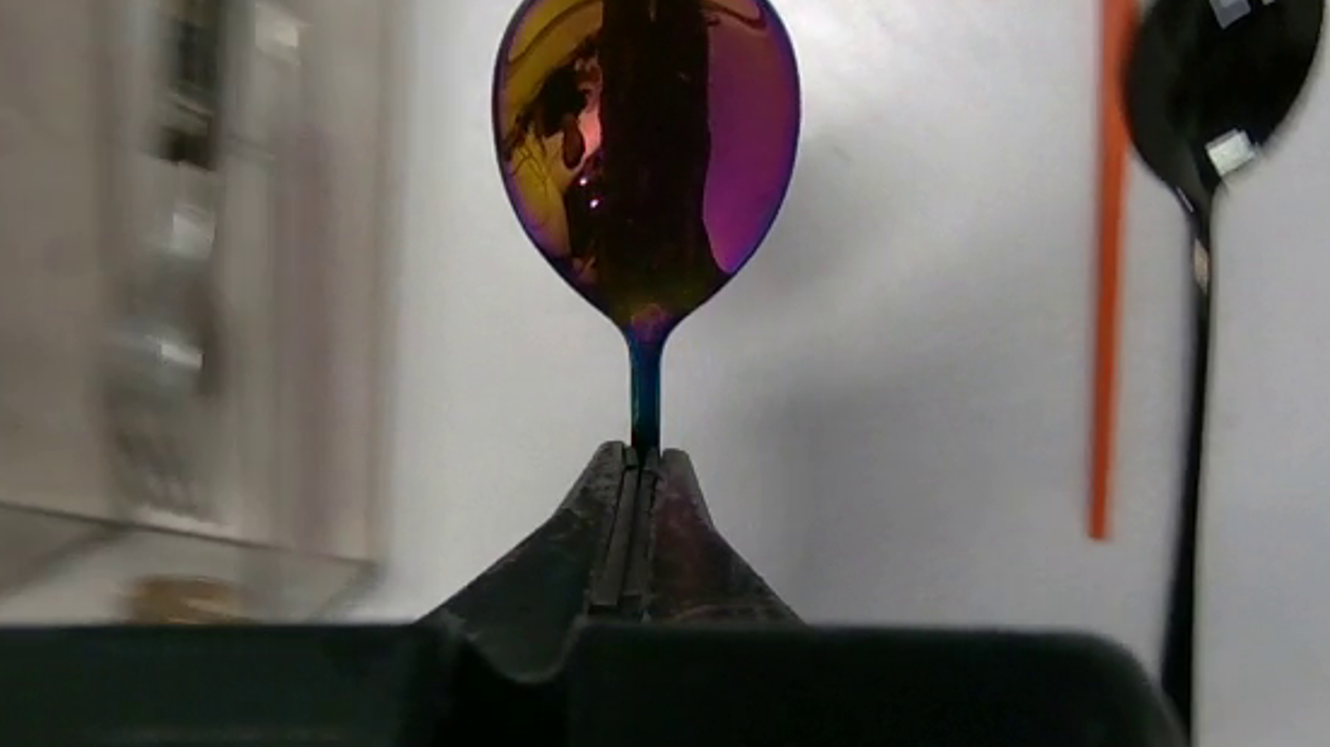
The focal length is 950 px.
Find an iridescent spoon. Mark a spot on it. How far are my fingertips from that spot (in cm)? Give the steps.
Where the fingertips would meet: pixel (646, 469), depth: about 14.9 cm
Iridescent spoon: pixel (646, 83), depth: about 11.7 cm
Ahead = object depth - fingertip depth = 11.7 - 14.9 = -3.2 cm
Right of the fingertips: about 0.1 cm
Down from the fingertips: about -5.1 cm
Straight-line distance = sqrt(ahead^2 + right^2 + down^2) = sqrt((-3.2)^2 + 0.1^2 + (-5.1)^2) = 6.0 cm
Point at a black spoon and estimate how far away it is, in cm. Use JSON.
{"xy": [1225, 42], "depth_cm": 19.7}
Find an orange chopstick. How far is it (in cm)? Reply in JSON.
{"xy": [1114, 42], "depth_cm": 20.9}
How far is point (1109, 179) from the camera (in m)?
0.21
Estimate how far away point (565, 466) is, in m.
0.25
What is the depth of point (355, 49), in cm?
23.4
